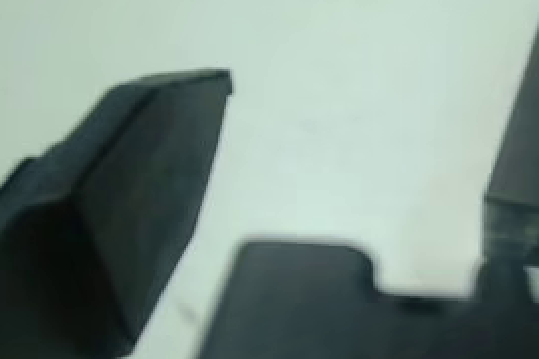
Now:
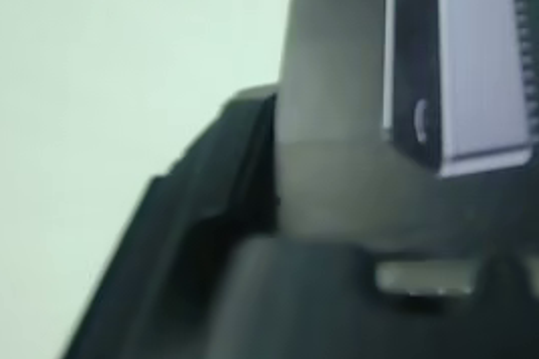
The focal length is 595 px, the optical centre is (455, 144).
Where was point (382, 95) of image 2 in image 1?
moved
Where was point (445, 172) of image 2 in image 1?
moved
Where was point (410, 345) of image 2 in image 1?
on the gripper
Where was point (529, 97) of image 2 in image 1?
moved
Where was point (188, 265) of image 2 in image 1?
on the gripper
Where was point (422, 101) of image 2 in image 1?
moved
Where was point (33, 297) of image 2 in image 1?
out of view
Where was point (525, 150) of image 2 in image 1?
moved
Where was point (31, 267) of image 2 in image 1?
out of view
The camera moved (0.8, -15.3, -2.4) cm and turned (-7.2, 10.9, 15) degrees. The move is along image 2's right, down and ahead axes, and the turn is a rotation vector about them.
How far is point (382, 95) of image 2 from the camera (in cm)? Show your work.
In image 1: it moved, so can't triangulate
Depth ≈ 9.6 cm
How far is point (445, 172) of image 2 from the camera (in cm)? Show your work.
In image 1: it moved, so can't triangulate
Depth ≈ 9.0 cm
